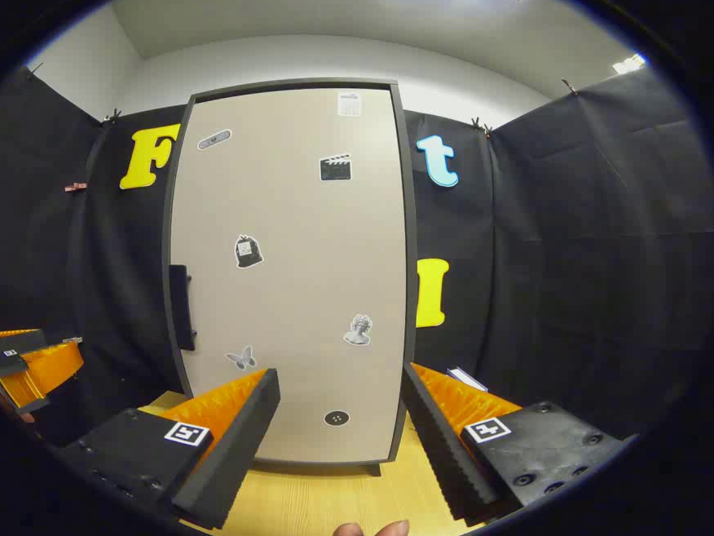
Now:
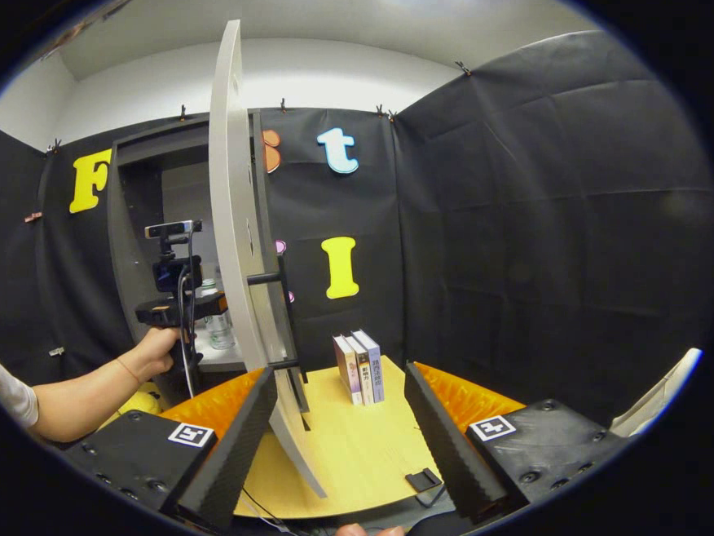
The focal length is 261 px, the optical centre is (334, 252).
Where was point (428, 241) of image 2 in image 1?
[524, 272]
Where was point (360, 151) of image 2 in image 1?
[460, 164]
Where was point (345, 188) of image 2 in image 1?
[440, 204]
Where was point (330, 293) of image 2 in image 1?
[416, 321]
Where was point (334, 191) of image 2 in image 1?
[430, 206]
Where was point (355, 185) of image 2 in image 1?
[450, 202]
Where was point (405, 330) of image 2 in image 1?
[478, 368]
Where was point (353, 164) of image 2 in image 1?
[453, 177]
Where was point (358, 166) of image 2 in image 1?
[458, 180]
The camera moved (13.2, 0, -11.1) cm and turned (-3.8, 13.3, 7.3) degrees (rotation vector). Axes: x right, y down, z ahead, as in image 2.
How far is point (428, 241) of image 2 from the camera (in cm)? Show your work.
Match in image 1: (524, 272)
Lens distortion: too large to triangulate
Depth by eye: about 112.0 cm
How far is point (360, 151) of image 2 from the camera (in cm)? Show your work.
Match in image 1: (460, 164)
Lens distortion: too large to triangulate
Depth by eye: about 122.2 cm
